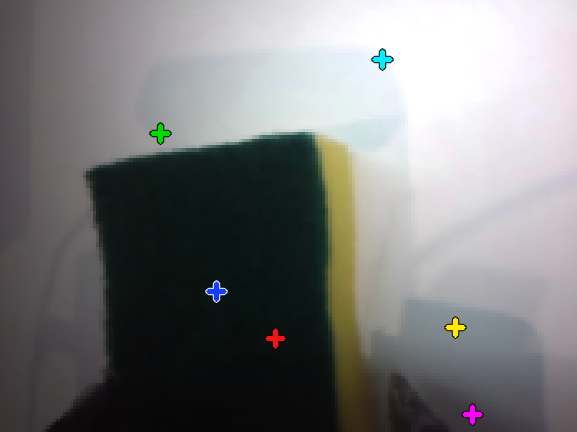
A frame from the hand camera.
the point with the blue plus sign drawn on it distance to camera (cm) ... 11.6
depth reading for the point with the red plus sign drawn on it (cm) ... 11.2
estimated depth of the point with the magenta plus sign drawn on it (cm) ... 11.2
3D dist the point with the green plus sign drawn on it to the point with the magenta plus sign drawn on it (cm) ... 13.4
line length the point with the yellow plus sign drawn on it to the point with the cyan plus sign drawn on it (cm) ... 7.8
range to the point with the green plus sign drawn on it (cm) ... 15.5
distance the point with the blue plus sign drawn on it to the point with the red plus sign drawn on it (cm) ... 2.1
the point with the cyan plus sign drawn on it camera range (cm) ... 12.2
